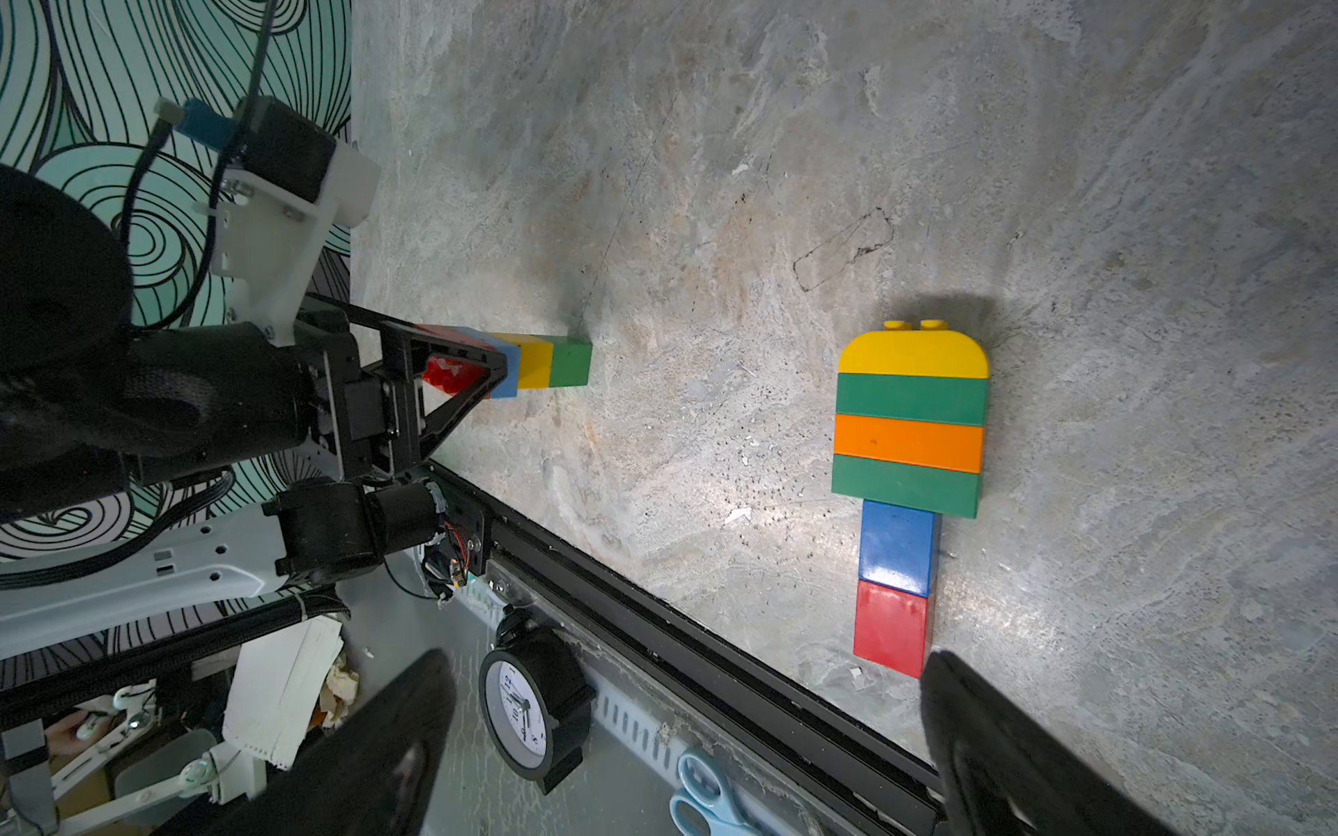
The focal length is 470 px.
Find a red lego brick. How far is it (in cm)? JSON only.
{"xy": [894, 616], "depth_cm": 22.8}
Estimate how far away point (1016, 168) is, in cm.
21.2
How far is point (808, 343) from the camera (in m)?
0.274
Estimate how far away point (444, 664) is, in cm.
9.4
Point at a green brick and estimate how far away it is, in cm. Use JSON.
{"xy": [908, 485], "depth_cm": 21.9}
